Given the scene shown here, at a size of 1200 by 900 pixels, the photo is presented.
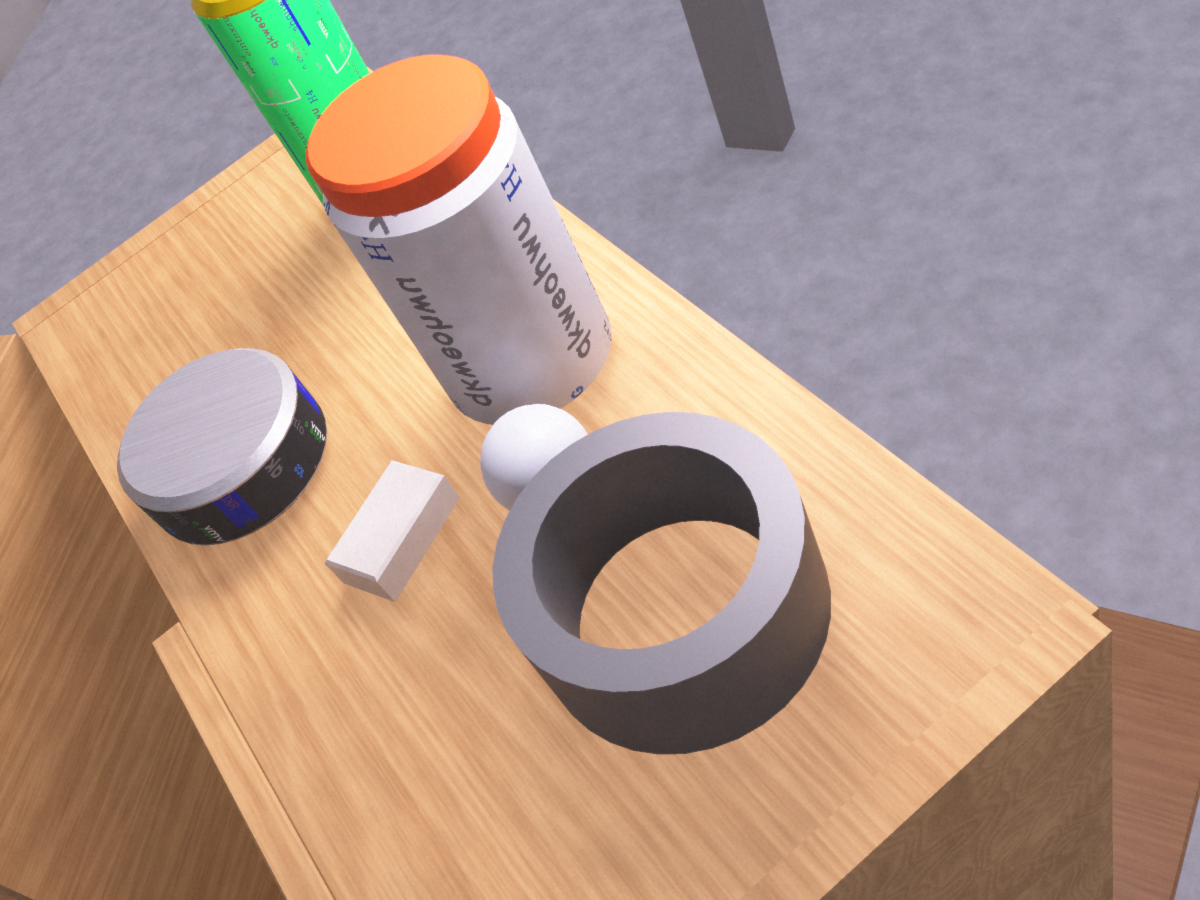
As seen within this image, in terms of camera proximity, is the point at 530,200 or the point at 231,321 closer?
the point at 530,200

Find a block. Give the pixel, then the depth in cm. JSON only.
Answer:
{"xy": [393, 530], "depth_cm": 47.4}

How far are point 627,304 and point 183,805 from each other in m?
0.459

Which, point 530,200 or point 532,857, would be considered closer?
point 532,857

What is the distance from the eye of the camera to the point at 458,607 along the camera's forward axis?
466 millimetres

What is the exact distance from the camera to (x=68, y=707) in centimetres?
68.8

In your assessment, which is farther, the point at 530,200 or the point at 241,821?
the point at 241,821

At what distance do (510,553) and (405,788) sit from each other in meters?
0.092

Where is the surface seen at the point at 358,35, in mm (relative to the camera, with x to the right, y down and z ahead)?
(-739, -1268, 3801)

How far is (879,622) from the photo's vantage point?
40.8cm

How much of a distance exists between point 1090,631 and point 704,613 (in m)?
0.125

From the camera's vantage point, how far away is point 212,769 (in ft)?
2.624

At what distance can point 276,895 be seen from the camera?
2.808 feet

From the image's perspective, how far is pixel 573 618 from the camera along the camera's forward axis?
0.439 meters

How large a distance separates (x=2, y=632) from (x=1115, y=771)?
797 mm

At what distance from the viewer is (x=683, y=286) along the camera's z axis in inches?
107.40

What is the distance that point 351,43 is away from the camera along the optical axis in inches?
22.34

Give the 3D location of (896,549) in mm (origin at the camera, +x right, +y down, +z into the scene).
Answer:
(101, 34, 422)
